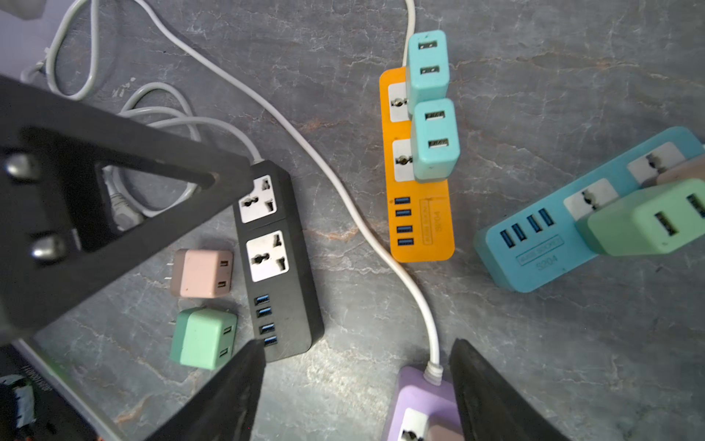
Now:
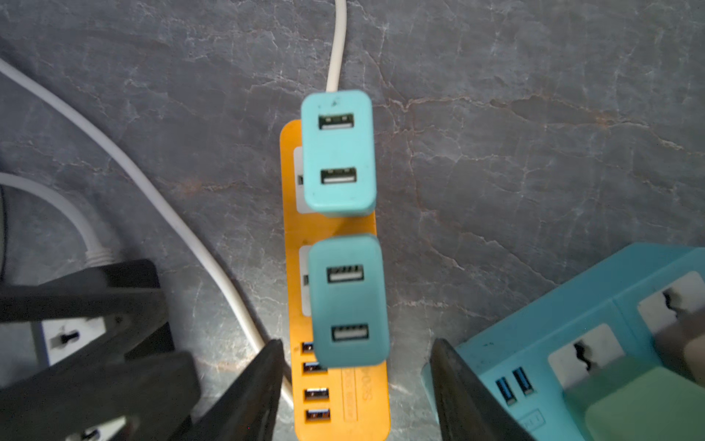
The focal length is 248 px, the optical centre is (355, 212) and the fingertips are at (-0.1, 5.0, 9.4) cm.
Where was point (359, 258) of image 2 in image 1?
[442, 107]
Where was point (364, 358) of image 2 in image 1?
[447, 156]
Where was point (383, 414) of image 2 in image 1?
[449, 239]
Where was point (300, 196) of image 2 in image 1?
[392, 113]
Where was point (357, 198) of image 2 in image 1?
[439, 79]
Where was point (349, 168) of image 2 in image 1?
[435, 66]
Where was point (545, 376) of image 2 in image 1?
[562, 213]
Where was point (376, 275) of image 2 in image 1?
[452, 114]
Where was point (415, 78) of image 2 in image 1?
[461, 49]
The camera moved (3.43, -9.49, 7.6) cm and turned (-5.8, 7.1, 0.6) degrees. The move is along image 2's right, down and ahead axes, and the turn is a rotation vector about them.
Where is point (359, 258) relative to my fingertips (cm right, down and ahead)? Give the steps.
Same point in image 1: (442, 107)
Lens distortion: small, but non-square pixels can throw off triangulation
Estimated depth ≈ 8.3 cm
Right of the camera = (x - centre x) × depth / focal length = (359 - 355) × 8.3 / 248 = 0.1 cm
Down from the camera = (y - centre y) × depth / focal length = (258 - 212) × 8.3 / 248 = 1.5 cm
Offset = (right, down, depth) - fingertips = (0.1, 1.5, 8.3) - (-0.1, 5.0, 9.4) = (0.2, -3.5, -1.1) cm
Would closing now pinch that exact spot? no
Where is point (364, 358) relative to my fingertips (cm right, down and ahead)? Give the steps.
Same point in image 1: (447, 156)
Lens distortion: small
Corrected for the turn = (447, 156) rotated by (5.8, -7.1, -0.6) degrees = (415, 131)
Disparity in y = 131 - 358 = -227 px
Pixels from centre = 131 - 212 = -81 px
Depth = (focal length × move down - pixels from centre × move ahead) / disparity = (248 × (-9.49) - (-81) × 7.6) / (-227) = (-2353.52 - (-615.6)) / (-227) = -1737.92 / (-227) = 7.7 cm
Right of the camera ≈ 0.3 cm
Down from the camera ≈ 4.2 cm
Offset = (right, down, depth) - fingertips = (0.3, 4.2, 7.7) - (-0.1, 5.0, 9.4) = (0.4, -0.8, -1.7) cm
Would closing now pinch that exact spot? maybe
